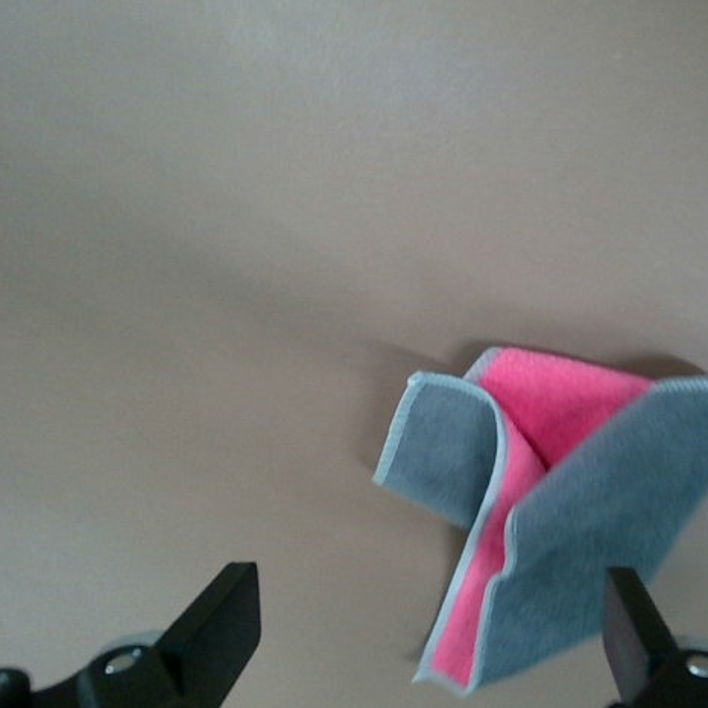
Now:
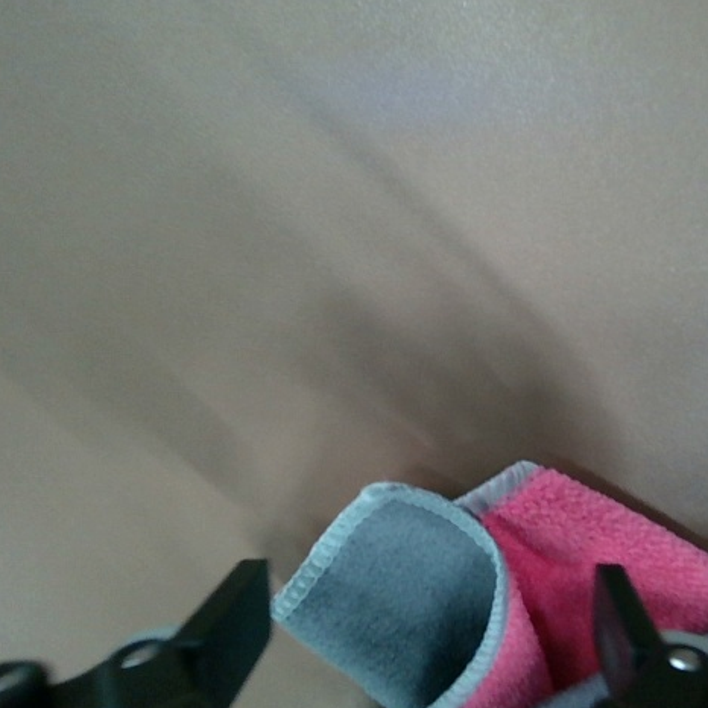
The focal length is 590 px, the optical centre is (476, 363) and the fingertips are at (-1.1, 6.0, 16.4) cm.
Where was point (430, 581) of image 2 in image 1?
[461, 433]
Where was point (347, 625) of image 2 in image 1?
[421, 473]
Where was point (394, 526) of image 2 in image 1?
[431, 403]
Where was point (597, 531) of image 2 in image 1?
[543, 372]
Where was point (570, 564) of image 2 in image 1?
[534, 395]
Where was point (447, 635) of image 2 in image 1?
[479, 464]
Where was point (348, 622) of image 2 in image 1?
[421, 471]
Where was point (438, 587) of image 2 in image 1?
[466, 436]
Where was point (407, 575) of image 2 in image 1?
[447, 433]
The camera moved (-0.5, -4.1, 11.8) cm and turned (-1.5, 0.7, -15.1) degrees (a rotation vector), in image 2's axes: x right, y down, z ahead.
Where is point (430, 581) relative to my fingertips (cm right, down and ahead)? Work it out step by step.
Match in image 1: (461, 433)
Lens distortion: small
Corrected for the turn = (461, 433) rotated by (1.5, -0.7, 15.1) degrees = (438, 410)
Disparity in y = 410 − 581 = -171 px
Pixels from centre = 410 − 363 = 47 px
Depth = (focal length × move down − pixels from centre × move ahead) ÷ disparity = (590 × (-4.1) − 47 × 11.8) ÷ (-171) = (-2419 − 554.6) ÷ (-171) = -2973.6 ÷ (-171) = 17.4 cm
Right of the camera = (x − centre x) × depth ÷ focal length = (430 − 476) × 17.4 ÷ 590 = -1.4 cm
Down from the camera = (y − centre y) × depth ÷ focal length = (581 − 363) × 17.4 ÷ 590 = 6.4 cm
From the fingertips = (right, down, depth) − fingertips = (-1.4, 6.4, 17.4) − (-1.1, 6.0, 16.4) = (-0.3, 0.4, 1.0) cm
Would closing now pinch that exact spot? maybe
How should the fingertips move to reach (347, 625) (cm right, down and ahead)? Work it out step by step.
Match in image 1: (421, 473)
Lens distortion: small
Corrected for the turn = (421, 473) rotated by (1.5, -0.7, 15.1) degrees = (389, 438)
Disparity in y = 438 − 625 = -187 px
Pixels from centre = 438 − 363 = 75 px
Depth = (focal length × move down − pixels from centre × move ahead) ÷ disparity = (590 × (-4.1) − 75 × 11.8) ÷ (-187) = (-2419 − 885) ÷ (-187) = -3304 ÷ (-187) = 17.7 cm
Right of the camera = (x − centre x) × depth ÷ focal length = (347 − 476) × 17.7 ÷ 590 = -3.9 cm
Down from the camera = (y − centre y) × depth ÷ focal length = (625 − 363) × 17.7 ÷ 590 = 7.9 cm
From the fingertips = (right, down, depth) − fingertips = (-3.9, 7.9, 17.7) − (-1.1, 6.0, 16.4) = (-2.8, 1.9, 1.3) cm
Would closing now pinch that exact spot? no
